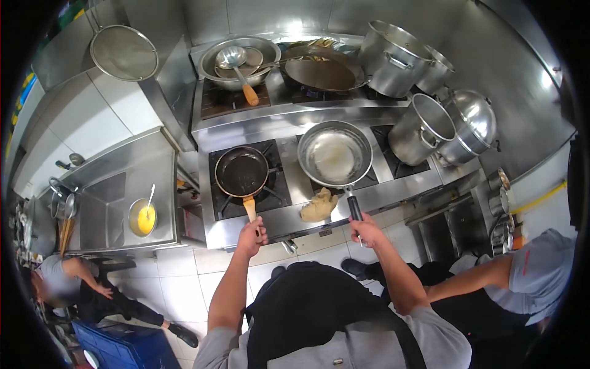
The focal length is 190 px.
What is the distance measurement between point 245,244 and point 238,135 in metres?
0.553

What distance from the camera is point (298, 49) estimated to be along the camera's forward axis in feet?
2.661

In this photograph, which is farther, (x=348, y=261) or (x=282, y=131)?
(x=348, y=261)

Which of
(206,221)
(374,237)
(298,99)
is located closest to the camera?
(374,237)

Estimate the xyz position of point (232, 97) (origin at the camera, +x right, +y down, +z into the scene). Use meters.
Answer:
(-0.285, -0.389, 0.768)

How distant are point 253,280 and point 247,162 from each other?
90.2 cm

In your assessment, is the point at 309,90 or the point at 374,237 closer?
the point at 374,237

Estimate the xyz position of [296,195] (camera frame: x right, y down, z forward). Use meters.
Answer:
(0.006, 0.048, 0.748)

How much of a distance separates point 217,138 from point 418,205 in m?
1.869

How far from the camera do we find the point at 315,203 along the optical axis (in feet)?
2.262

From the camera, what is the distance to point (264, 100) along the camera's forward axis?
0.777 m

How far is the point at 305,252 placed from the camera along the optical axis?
1434mm

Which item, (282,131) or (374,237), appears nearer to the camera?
(374,237)

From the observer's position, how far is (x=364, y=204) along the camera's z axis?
1.046 metres

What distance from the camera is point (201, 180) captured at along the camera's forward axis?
73.4 cm

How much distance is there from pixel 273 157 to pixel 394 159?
0.610 meters

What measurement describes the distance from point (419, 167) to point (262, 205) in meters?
0.821

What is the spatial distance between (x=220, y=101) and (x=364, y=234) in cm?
78.7

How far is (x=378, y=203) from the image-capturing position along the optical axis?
3.447 feet

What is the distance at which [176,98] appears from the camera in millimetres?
575

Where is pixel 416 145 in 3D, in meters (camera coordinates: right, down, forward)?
(0.569, -0.179, 0.743)

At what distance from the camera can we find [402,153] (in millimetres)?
819

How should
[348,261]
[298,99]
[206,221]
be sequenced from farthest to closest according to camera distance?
[348,261] → [298,99] → [206,221]
